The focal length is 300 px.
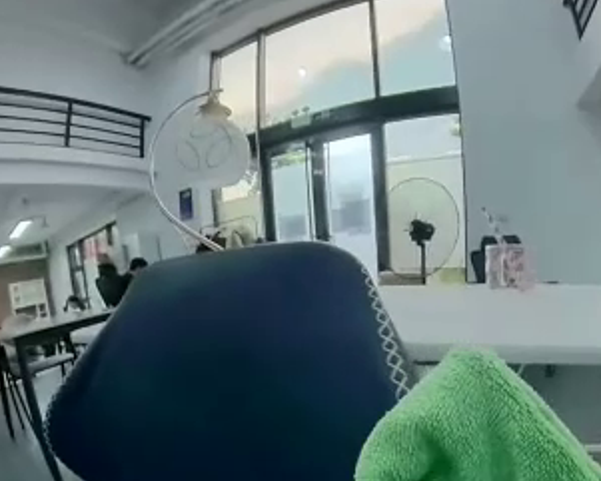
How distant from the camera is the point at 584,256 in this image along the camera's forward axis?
2152 mm

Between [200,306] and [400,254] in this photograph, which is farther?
[400,254]

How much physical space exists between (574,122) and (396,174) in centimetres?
197.2

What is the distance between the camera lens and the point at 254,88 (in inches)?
182.38

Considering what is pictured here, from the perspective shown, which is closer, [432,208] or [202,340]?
[202,340]

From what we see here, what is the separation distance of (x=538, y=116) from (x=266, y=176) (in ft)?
10.921

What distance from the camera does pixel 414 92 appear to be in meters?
3.416

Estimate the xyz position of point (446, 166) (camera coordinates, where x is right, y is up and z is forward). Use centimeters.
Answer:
(155.7, 89.8, 322.9)

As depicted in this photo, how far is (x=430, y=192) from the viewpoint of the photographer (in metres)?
3.280

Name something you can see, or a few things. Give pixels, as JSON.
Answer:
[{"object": "green cloth", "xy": [468, 454]}]

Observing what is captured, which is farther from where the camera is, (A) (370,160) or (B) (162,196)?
(B) (162,196)

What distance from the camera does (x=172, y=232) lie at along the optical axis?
4.858m

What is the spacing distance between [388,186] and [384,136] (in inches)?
24.16

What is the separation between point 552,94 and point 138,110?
5767 mm

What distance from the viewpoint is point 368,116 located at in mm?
3690

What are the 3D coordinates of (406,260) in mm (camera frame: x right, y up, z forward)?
(1192, -191, 3356)

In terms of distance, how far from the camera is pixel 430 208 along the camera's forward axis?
10.703ft

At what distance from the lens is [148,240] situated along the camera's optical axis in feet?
16.228
